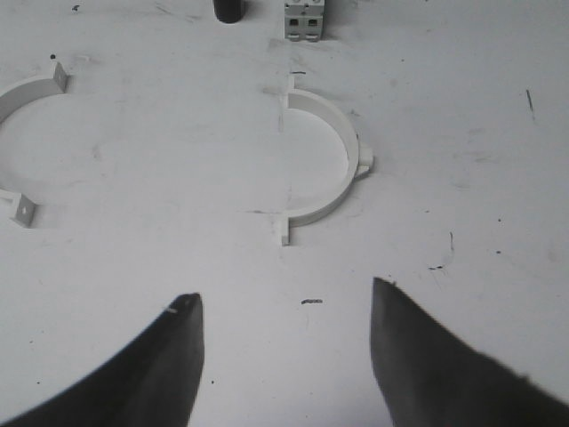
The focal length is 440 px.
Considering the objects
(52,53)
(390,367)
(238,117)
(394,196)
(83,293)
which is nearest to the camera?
(390,367)

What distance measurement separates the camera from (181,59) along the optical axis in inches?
16.53

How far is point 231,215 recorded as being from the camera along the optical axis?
0.352m

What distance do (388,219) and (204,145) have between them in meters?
0.167

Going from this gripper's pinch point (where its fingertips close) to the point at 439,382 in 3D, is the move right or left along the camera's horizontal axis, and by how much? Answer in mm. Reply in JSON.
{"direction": "right", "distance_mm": 23}

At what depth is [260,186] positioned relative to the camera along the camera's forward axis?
0.363 meters

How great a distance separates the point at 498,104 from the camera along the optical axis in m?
0.396

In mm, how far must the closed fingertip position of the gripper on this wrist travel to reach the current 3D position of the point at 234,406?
208

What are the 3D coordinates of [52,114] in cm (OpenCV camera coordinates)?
(-20.3, -7.9, 39.2)

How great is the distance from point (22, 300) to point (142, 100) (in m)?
0.192

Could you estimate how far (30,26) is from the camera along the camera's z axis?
1.433ft

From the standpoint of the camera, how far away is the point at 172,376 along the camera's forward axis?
8.7cm

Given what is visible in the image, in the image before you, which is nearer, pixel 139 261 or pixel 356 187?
pixel 139 261

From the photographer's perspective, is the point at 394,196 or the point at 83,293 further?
the point at 394,196

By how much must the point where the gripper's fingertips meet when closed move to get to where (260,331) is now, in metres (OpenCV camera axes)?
(-0.018, 0.060, 0.198)

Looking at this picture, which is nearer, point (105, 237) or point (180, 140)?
point (105, 237)

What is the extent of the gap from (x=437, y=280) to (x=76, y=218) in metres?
0.284

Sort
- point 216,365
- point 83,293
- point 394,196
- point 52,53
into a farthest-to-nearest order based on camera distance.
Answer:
1. point 52,53
2. point 394,196
3. point 83,293
4. point 216,365

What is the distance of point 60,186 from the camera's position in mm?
362

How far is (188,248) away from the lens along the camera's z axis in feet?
1.117

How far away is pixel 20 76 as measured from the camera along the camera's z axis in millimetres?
411

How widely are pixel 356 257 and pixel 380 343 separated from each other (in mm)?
232

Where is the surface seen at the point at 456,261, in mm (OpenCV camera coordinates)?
(133, 44, 335)

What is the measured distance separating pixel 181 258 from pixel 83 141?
0.462ft

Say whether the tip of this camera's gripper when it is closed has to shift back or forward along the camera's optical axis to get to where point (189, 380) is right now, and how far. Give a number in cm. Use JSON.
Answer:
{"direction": "back", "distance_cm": 1.7}

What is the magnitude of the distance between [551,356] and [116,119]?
38.9cm

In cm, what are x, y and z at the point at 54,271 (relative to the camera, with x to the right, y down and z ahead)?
(-17.1, 5.2, 33.3)
